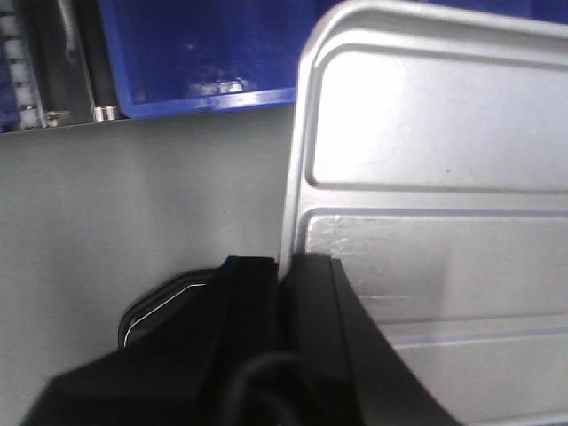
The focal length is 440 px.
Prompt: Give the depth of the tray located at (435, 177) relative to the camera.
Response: Estimated at 13.3 centimetres.

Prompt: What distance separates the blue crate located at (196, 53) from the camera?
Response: Looks like 80.8 centimetres.

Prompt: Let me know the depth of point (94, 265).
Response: Point (94, 265) sits about 91.1 centimetres away.

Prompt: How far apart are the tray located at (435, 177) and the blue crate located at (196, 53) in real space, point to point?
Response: About 74.5 centimetres, straight-line.

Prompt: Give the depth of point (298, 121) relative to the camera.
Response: Looks like 12.3 centimetres.

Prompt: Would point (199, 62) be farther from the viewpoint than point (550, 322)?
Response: yes

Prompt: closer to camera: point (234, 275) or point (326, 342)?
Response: Point (326, 342), it seems.

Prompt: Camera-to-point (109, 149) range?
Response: 89.9 centimetres from the camera.

